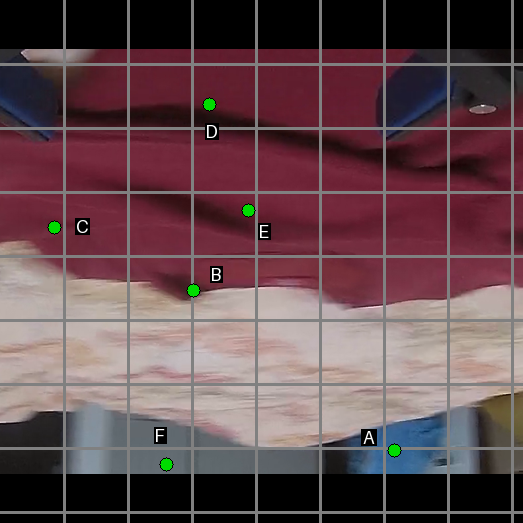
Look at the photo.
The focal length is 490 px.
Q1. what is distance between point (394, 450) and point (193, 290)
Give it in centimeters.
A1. 249.9

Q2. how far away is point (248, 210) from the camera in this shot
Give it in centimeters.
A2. 32.0

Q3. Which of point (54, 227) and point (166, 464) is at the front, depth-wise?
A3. point (54, 227)

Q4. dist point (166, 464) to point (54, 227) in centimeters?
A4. 262.0

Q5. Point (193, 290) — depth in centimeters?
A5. 45.0

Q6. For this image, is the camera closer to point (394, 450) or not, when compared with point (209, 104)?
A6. No

